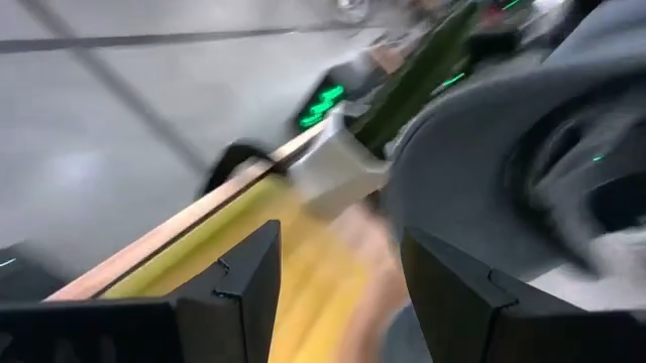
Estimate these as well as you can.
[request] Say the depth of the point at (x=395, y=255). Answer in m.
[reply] 0.587 m
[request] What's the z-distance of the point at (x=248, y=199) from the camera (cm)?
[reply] 44.3 cm
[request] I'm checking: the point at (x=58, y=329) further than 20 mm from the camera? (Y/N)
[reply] Y
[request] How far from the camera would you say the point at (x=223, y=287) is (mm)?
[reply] 63 mm
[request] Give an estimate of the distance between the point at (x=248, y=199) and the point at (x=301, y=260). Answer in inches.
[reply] 4.5 in
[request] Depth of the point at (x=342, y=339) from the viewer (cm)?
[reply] 41.8 cm
